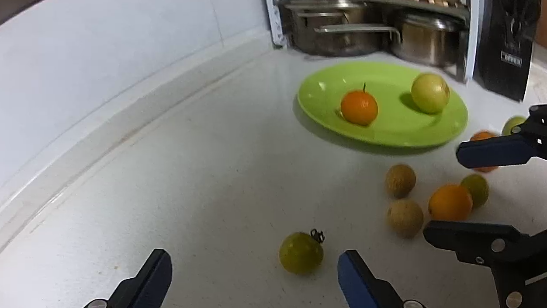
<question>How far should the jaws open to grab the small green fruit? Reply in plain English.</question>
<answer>Around 3.0 cm across.</answer>
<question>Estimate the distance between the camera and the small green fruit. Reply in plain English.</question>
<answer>Looks like 16.3 cm.</answer>
